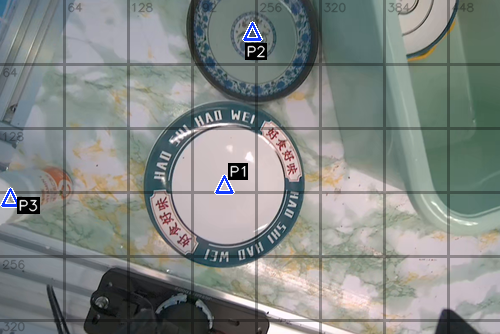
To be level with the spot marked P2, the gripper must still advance 12.4 inches.
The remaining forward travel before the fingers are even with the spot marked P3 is 5.5 inches.
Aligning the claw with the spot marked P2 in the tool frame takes 1.8 inches left and 2.6 inches up.
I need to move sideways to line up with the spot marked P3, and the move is 9.3 inches left.
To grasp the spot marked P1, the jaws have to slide left.
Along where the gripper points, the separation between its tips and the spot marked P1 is 9.5 inches.
